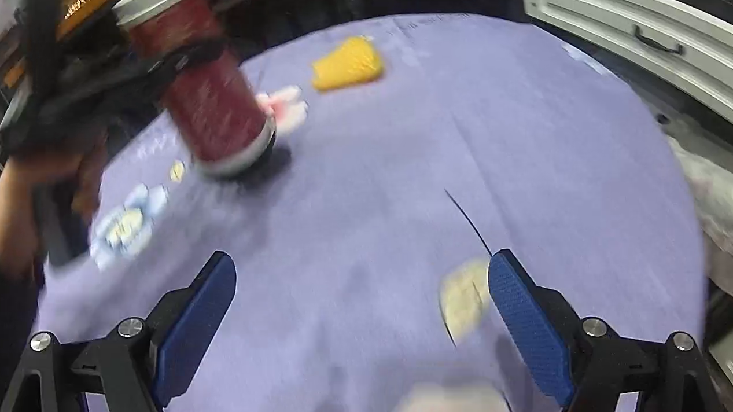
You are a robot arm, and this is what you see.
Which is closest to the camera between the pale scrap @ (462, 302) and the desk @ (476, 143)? The pale scrap.
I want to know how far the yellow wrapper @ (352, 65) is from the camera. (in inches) 16.6 inches.
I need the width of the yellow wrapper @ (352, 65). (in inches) 3.5 inches.
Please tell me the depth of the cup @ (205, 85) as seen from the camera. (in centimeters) 23.6 centimeters.
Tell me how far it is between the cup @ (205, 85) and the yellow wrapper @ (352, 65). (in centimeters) 22.1 centimeters.
